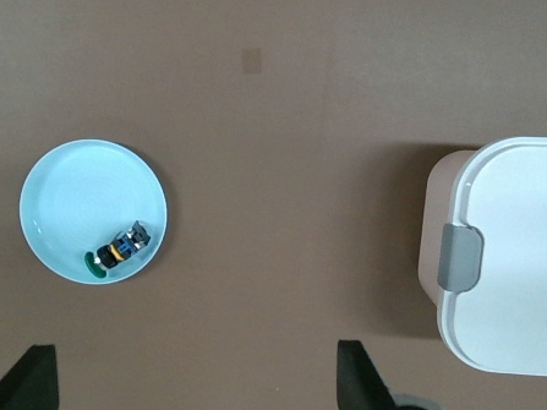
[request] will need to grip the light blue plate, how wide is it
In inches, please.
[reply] 7.4
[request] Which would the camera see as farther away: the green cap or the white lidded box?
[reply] green cap
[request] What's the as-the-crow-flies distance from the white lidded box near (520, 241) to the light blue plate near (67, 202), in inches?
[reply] 20.1
